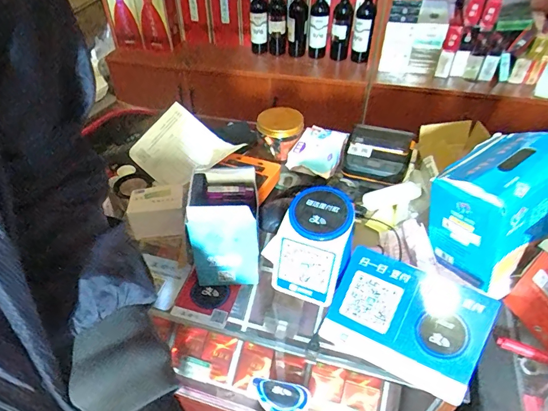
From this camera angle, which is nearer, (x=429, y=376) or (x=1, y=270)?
(x=1, y=270)

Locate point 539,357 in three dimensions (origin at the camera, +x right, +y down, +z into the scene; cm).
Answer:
(28.6, 16.5, 43.7)

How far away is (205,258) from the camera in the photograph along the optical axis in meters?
0.488

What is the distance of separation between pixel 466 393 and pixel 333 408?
0.893 feet

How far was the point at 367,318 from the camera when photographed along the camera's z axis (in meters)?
0.466

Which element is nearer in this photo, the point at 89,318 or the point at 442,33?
the point at 89,318

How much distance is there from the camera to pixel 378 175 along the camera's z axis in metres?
0.661

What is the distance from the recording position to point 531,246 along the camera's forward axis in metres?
0.473

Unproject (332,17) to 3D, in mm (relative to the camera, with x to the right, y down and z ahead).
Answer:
(217, -716, 1563)

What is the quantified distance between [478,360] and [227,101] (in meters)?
1.591

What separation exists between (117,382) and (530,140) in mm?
471

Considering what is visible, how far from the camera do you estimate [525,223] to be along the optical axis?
44.0 centimetres

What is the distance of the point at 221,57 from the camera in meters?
1.790

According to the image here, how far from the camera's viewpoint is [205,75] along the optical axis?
5.966 feet

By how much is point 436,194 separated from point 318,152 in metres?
0.242

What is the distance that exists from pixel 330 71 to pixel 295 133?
3.472 feet

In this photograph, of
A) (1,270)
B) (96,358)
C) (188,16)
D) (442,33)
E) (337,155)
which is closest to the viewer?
(1,270)

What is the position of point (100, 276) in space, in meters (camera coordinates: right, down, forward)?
(-0.131, 0.053, 0.281)

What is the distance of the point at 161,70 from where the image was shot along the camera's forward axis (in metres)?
1.777

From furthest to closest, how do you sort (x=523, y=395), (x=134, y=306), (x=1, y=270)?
(x=523, y=395) → (x=134, y=306) → (x=1, y=270)

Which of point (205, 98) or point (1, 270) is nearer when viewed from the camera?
point (1, 270)

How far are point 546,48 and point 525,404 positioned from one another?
4.715 feet

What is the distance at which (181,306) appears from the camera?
49.7cm
